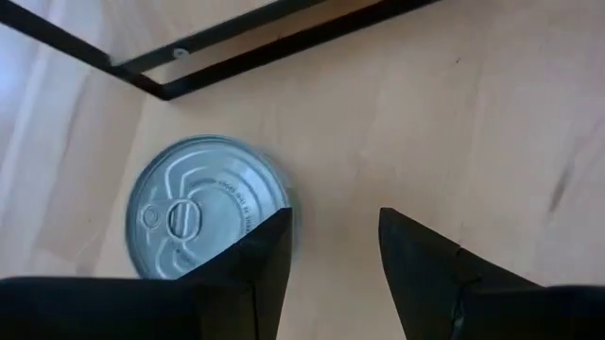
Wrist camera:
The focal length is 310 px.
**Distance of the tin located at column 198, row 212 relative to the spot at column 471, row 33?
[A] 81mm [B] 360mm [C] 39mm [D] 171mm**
[D]

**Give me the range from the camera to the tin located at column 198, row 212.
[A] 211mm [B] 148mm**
[B]

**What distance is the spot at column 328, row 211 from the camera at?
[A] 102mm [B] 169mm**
[B]

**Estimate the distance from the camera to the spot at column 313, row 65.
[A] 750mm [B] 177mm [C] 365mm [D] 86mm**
[B]

